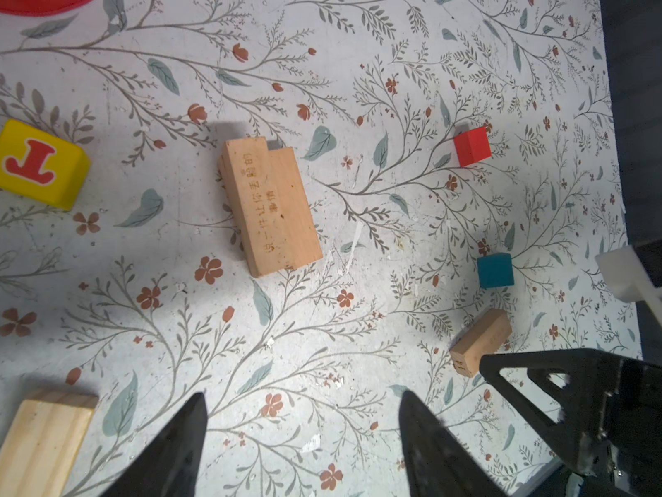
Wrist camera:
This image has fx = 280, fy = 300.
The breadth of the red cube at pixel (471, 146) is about 3 cm.
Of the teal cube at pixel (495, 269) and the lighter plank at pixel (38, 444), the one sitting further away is the teal cube.
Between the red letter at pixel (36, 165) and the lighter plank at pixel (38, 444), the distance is 12 cm.
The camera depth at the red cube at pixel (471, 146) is 27 cm.
